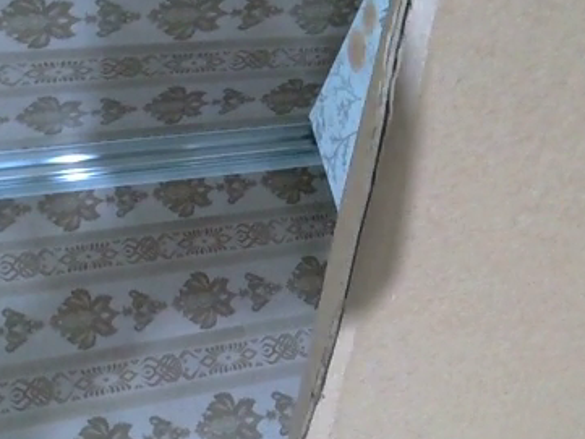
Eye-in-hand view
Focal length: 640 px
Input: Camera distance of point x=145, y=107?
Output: 69.6 cm
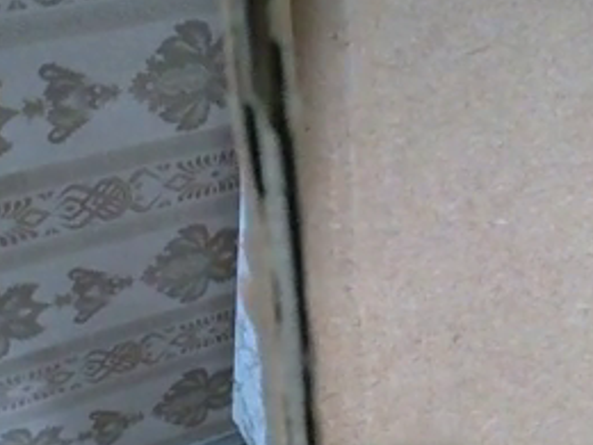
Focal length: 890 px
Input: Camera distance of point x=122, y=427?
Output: 66.4 cm
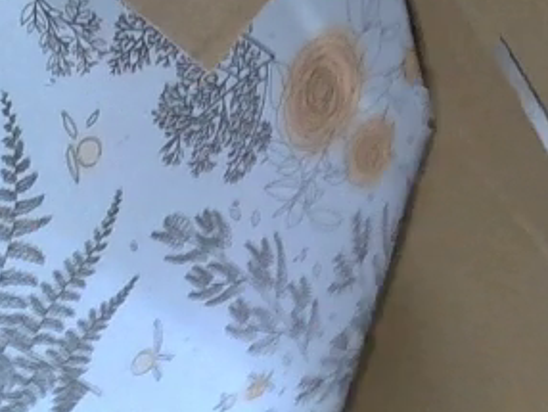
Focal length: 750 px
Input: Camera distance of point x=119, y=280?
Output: 21.0 cm
